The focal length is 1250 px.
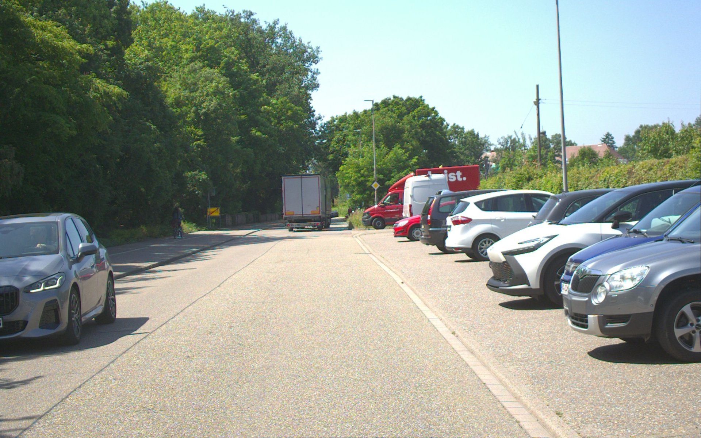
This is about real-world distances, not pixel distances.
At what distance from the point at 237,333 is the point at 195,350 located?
1.60 m

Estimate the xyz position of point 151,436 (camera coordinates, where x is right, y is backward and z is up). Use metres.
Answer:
(-1.30, -8.30, -1.46)

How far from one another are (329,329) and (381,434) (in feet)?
22.4

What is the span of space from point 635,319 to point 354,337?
13.4 feet

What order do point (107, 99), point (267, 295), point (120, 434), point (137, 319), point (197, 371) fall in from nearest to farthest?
point (120, 434) < point (197, 371) < point (137, 319) < point (267, 295) < point (107, 99)

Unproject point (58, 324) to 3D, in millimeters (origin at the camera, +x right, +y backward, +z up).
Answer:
(-3229, -13927, -1215)

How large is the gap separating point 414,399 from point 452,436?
5.09 ft

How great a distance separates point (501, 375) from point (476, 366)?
0.62 metres

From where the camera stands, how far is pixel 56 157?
45967mm

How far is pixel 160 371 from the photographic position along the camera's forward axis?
11.5 m

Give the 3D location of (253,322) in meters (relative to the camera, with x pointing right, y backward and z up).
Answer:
(-1.22, -16.16, -1.38)

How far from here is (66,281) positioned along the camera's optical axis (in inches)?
547

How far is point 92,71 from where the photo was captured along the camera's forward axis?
53862mm

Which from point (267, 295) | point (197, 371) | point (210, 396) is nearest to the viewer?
point (210, 396)

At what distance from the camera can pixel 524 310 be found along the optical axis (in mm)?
16857

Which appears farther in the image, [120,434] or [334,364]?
[334,364]

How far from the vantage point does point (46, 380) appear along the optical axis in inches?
437

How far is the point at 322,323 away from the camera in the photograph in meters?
15.9

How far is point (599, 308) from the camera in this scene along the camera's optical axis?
11384 millimetres

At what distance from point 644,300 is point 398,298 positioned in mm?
9133

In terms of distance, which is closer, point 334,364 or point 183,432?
point 183,432

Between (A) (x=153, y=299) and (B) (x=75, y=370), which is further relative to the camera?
(A) (x=153, y=299)

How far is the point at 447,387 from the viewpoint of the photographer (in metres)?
10.5
